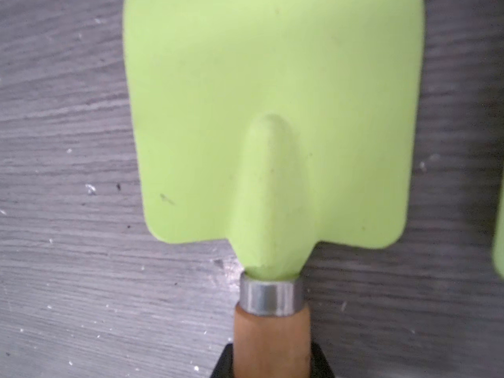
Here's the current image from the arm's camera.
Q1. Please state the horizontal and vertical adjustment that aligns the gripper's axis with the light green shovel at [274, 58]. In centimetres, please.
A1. Left: 0.1 cm, up: 8.9 cm.

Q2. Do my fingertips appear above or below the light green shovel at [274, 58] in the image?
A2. Below.

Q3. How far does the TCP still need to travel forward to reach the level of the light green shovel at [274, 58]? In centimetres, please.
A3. ~1.2 cm.

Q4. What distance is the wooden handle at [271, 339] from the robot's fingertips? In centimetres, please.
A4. ~3.0 cm.

